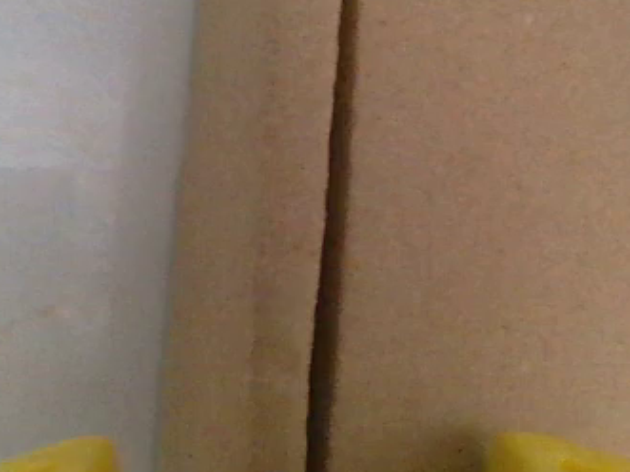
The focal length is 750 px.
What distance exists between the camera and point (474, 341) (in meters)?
0.09

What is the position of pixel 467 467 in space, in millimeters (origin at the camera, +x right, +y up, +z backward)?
(19, -28, -94)

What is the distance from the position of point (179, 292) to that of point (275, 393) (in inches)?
1.60

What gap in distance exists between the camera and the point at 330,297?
0.287ft

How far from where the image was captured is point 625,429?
10.4cm

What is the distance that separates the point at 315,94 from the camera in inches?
3.35

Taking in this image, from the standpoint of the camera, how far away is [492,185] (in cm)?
9.5

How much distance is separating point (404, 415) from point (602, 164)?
0.04m

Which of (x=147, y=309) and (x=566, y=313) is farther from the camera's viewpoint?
(x=147, y=309)

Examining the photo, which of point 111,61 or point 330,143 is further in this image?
point 111,61

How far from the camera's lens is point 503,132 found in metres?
0.10

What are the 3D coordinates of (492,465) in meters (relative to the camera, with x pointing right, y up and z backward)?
(0.022, -0.028, -0.093)

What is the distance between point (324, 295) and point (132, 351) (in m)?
0.05

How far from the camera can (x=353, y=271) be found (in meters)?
0.09

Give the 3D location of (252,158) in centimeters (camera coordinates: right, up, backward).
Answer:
(-0.8, 0.9, -8.9)

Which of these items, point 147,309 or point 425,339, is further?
point 147,309

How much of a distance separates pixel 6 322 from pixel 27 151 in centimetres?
2.8

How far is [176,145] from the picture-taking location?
5.13 inches

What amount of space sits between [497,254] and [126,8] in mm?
76

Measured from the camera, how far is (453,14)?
0.09m
